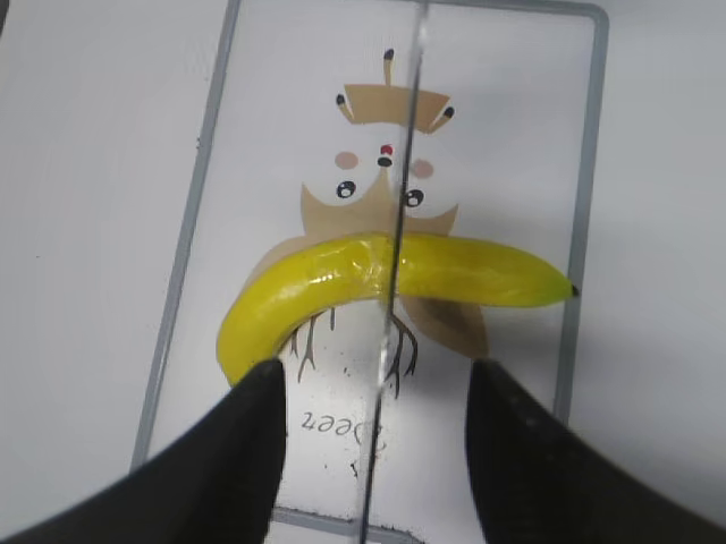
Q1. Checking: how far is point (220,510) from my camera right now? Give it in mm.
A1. 78 millimeters.

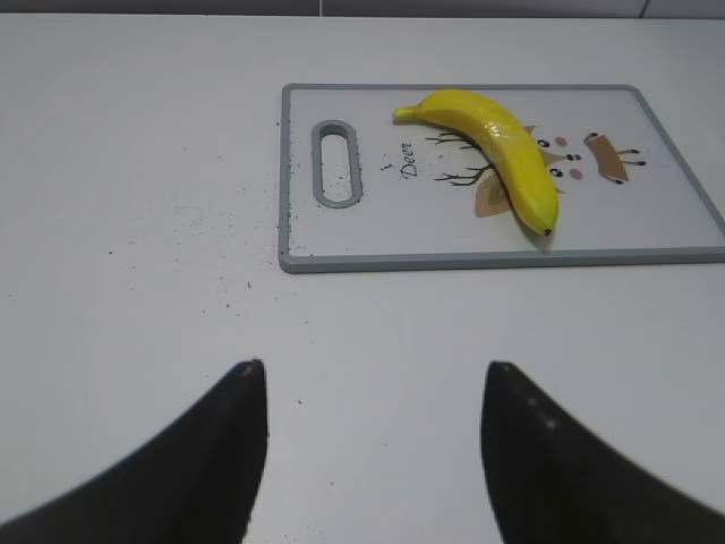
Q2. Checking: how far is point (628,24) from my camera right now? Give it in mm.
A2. 646 millimeters.

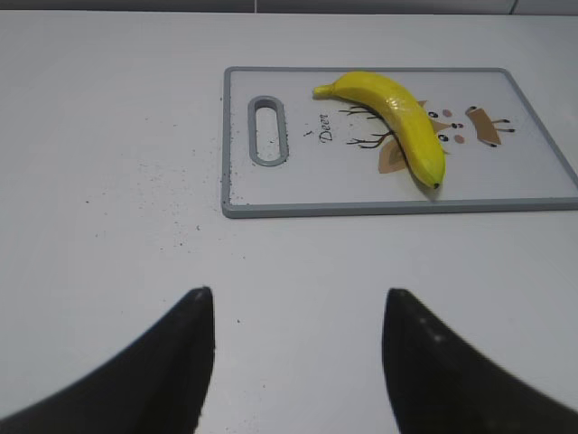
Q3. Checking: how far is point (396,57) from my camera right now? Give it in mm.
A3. 580 millimeters.

